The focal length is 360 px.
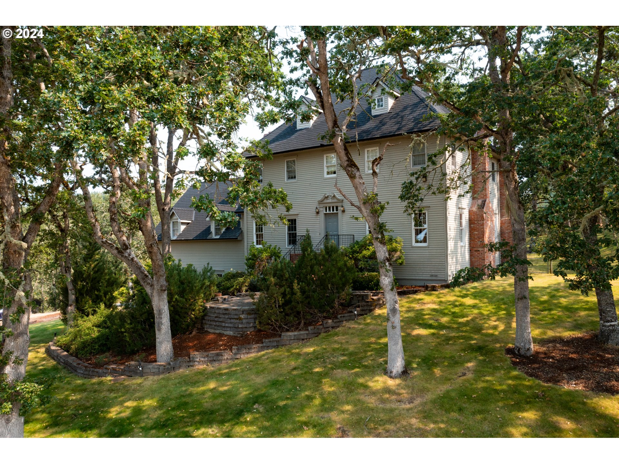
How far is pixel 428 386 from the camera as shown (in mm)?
7941

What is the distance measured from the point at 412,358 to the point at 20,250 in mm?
9377

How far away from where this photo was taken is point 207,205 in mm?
6953

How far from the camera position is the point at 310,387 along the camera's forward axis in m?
8.36

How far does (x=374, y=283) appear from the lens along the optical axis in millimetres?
14797

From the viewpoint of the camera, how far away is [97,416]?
8.10 metres

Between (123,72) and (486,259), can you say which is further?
(486,259)

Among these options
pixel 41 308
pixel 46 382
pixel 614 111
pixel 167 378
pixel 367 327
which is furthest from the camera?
pixel 41 308

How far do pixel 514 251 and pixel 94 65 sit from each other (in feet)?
32.5

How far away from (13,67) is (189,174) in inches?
204

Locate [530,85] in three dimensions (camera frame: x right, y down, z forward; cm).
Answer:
(537, -356, 884)

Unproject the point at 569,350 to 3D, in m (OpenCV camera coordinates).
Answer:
(6.55, 2.98, 9.15)

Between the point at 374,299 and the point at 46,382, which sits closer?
the point at 46,382

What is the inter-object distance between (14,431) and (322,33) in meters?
9.93

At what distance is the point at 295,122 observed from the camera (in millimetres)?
20953

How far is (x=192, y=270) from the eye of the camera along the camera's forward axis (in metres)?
13.8

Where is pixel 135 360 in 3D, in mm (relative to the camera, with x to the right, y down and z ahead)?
(-5405, 4010, 11312)

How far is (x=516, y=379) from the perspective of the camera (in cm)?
795

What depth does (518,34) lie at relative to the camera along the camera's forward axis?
936 cm

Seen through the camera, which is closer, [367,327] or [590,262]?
[590,262]

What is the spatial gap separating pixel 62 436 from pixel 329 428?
5.53 metres

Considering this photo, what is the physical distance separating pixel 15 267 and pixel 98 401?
384 centimetres

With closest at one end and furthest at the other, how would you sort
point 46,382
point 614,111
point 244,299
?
point 46,382, point 614,111, point 244,299
